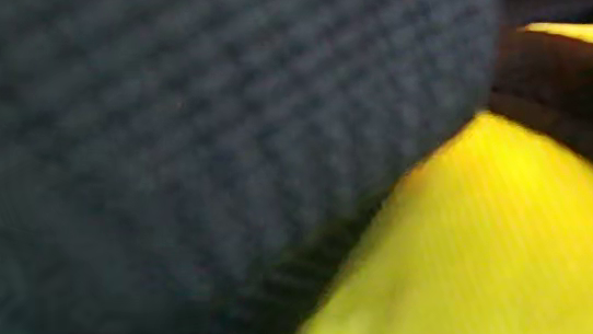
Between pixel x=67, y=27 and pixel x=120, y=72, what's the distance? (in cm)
approx. 0.4 centimetres
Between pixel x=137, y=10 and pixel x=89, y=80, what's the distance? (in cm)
approx. 0.6 centimetres
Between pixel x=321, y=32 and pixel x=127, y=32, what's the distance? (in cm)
approx. 1.5 centimetres
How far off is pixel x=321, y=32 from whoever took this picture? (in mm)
approx. 52 millimetres
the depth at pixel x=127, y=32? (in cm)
approx. 4.8 centimetres
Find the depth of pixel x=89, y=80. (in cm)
approx. 4.8 centimetres
